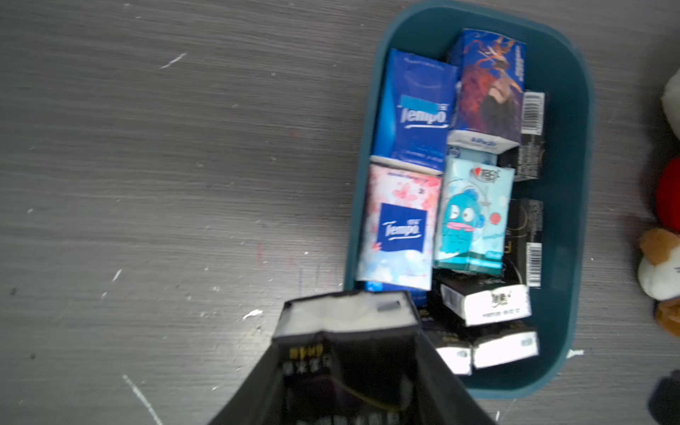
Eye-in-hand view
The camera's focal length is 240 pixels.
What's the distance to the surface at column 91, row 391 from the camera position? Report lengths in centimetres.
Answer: around 18.8 cm
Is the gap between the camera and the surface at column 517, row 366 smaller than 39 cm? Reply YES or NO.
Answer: YES
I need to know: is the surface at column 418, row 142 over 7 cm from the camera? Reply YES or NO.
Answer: YES
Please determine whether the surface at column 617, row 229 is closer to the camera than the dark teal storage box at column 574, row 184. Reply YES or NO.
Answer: NO
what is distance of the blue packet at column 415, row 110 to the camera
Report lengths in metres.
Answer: around 0.160 m
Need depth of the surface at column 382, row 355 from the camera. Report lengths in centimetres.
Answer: around 6.8 cm
